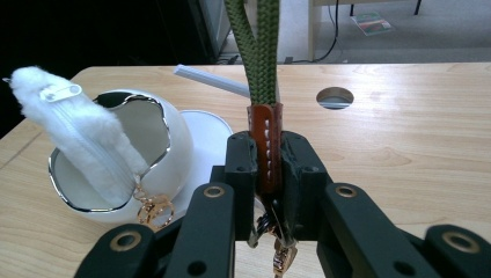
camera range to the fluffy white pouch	165 millimetres.
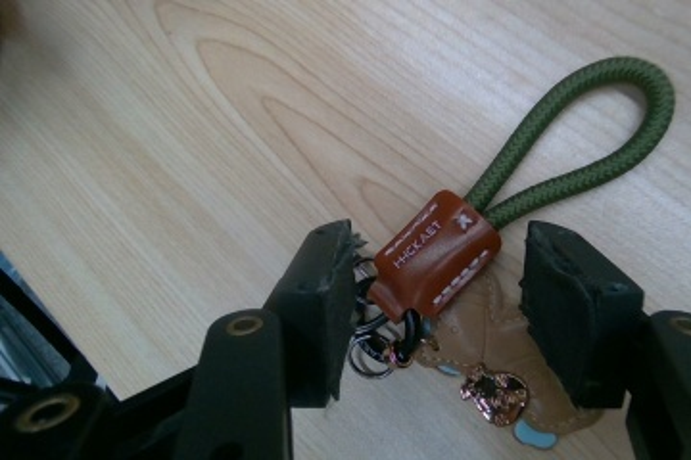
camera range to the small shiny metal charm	120 millimetres.
